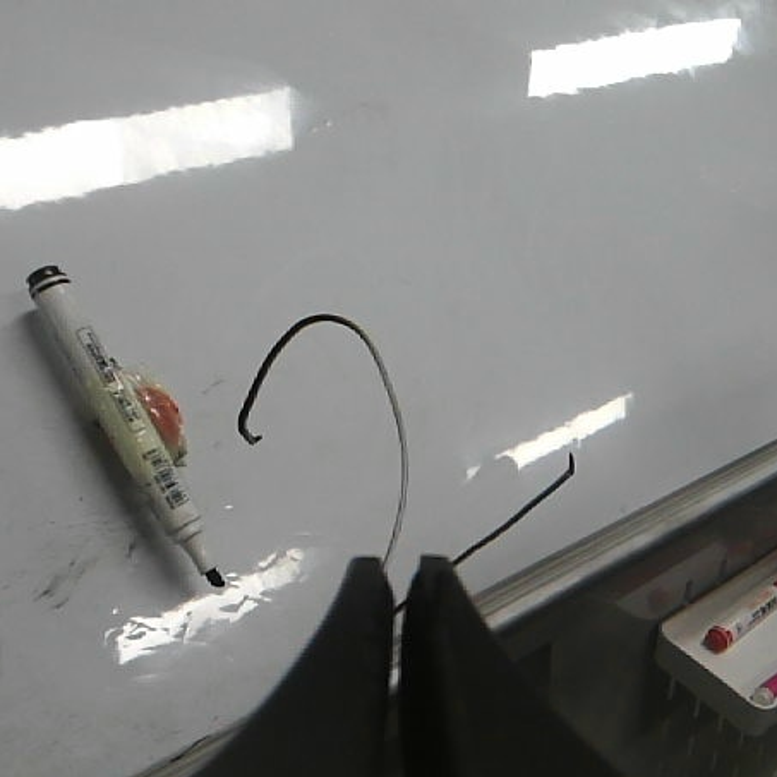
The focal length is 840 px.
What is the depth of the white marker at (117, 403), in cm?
31.6
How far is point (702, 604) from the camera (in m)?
0.599
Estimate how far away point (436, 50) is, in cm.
46.7
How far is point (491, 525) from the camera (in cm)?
39.9
